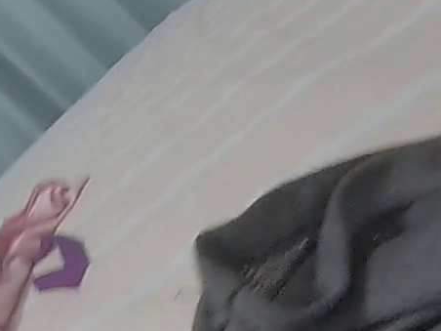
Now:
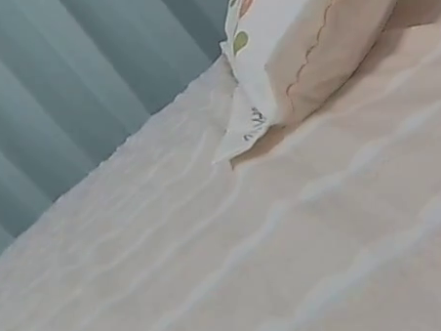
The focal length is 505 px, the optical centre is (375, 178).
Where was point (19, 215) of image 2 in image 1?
[116, 46]
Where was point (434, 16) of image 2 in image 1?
out of view
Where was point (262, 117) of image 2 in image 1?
out of view
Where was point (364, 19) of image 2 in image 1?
out of view
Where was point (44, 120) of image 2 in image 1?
out of view
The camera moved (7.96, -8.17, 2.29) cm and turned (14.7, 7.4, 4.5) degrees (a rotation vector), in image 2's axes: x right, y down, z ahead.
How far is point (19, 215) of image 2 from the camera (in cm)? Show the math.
Same point in image 1: (116, 46)
Lens distortion: too large to triangulate
Depth by eye ≈ 126.3 cm
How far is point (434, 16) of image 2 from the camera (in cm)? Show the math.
Same point in image 1: out of view, so can't triangulate
Depth by eye ≈ 36.2 cm
